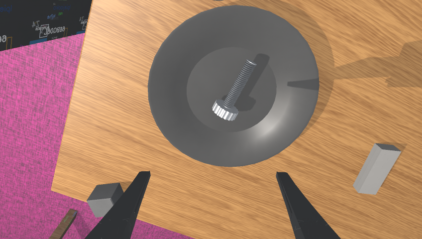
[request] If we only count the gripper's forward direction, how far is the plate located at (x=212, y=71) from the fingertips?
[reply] 12.7 cm
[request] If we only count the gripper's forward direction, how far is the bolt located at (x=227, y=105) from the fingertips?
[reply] 10.6 cm
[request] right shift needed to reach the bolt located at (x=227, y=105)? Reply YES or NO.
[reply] YES
